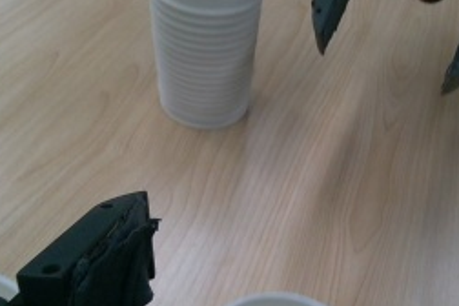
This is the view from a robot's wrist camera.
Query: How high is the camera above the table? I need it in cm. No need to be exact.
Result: 22 cm
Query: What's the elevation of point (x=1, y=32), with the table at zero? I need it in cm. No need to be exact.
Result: 0 cm
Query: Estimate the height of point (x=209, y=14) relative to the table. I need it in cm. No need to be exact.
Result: 9 cm
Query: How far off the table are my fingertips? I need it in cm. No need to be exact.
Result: 13 cm
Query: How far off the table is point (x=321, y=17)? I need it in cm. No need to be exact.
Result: 12 cm
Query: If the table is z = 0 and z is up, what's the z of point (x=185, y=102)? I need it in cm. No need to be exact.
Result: 2 cm
